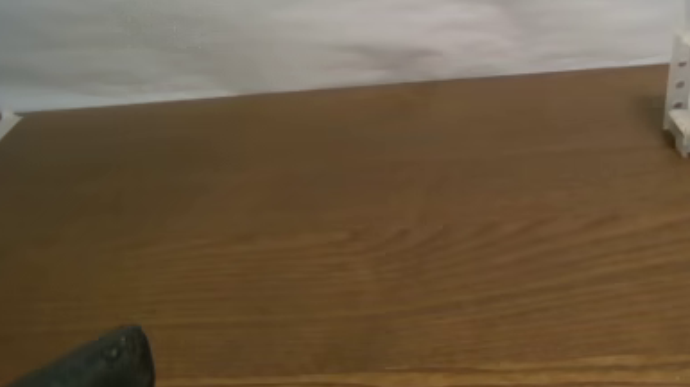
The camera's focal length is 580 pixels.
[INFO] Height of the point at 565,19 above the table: 5.8 cm
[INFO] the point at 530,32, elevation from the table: 4.6 cm
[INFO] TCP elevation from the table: 17.4 cm
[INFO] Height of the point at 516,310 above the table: 0.0 cm
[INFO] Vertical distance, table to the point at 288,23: 7.7 cm
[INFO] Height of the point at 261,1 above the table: 10.4 cm
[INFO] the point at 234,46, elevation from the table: 5.8 cm
